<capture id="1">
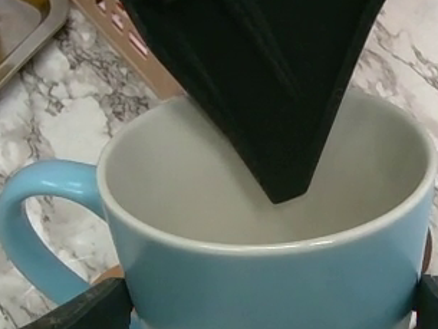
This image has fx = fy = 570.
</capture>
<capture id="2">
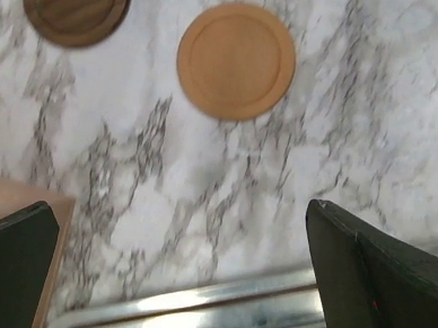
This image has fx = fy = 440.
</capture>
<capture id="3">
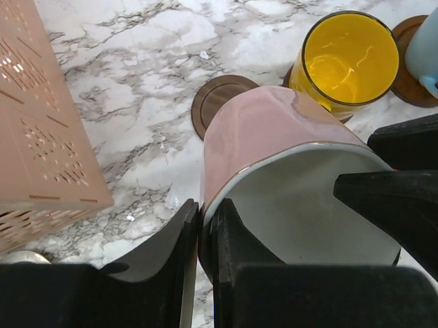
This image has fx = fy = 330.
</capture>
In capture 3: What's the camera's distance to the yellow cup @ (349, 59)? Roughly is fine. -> It's about 35 centimetres away.
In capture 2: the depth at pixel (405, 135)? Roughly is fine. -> I'd say 33 centimetres.
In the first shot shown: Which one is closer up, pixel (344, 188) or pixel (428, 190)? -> The closer one is pixel (428, 190).
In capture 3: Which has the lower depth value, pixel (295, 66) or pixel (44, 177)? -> Pixel (44, 177), I think.
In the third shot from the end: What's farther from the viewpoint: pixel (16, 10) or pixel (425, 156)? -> Pixel (16, 10) is the more distant one.
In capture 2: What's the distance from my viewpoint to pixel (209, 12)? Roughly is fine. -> Roughly 34 centimetres from the viewpoint.
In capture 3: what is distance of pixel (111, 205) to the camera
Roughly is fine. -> 36 centimetres.
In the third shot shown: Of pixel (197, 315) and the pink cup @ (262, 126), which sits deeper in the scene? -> The more distant is pixel (197, 315).
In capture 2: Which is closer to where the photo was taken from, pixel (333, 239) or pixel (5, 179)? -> Pixel (333, 239) is closer.
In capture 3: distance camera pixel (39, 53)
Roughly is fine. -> Roughly 34 centimetres from the viewpoint.
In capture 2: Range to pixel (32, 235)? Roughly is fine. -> That's 13 centimetres.
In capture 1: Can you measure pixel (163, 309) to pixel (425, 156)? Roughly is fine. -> That's roughly 7 centimetres.
